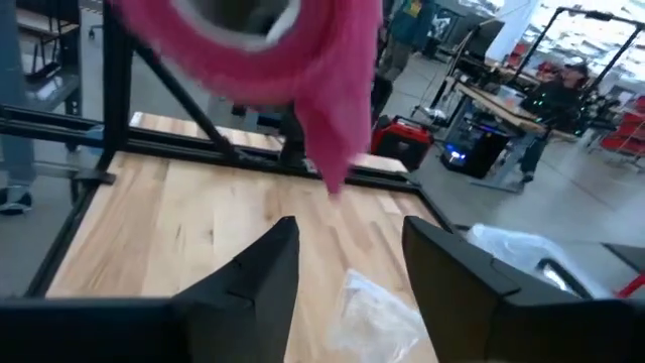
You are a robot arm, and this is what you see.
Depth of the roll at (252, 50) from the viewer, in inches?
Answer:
2.4 in
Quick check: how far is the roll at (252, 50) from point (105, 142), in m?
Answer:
0.688 m
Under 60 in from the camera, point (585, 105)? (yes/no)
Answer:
no
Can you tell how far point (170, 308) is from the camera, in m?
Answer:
0.035 m
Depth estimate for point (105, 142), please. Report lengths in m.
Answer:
0.620 m
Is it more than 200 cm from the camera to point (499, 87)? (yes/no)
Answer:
yes
